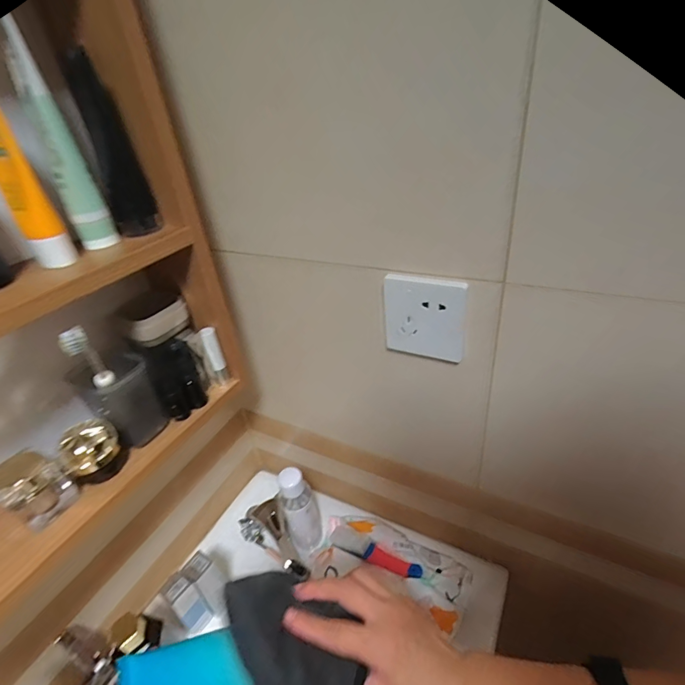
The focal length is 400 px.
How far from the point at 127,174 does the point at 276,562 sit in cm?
60.6

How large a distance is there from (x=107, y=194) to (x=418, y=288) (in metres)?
0.311

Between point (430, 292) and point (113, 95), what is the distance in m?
0.335

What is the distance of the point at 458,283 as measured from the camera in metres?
0.380

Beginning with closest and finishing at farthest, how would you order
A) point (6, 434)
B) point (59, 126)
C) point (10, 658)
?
point (59, 126) < point (6, 434) < point (10, 658)

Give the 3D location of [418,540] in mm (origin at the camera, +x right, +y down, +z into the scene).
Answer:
(121, 316, 638)

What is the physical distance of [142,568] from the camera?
63.5 centimetres

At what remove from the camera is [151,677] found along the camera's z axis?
0.262 m

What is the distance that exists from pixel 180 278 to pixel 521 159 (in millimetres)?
361

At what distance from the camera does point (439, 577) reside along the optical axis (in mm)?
555

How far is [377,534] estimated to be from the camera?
62.0 centimetres

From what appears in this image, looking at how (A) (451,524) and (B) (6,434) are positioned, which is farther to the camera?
(A) (451,524)

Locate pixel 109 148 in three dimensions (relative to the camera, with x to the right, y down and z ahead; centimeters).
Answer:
(-21.2, -17.7, 36.5)

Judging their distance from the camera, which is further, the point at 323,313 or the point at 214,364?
the point at 323,313

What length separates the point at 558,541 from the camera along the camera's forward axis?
51.7cm

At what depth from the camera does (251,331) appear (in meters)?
0.599

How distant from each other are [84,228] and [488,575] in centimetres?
65.9

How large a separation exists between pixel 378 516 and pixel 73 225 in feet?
1.973

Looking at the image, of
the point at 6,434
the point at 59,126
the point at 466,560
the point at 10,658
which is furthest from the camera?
the point at 466,560

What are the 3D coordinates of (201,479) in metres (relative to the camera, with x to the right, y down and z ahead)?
(-0.252, 0.245, 0.714)

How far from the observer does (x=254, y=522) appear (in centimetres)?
69.1

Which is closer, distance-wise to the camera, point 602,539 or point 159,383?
point 159,383

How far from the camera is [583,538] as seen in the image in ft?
1.616
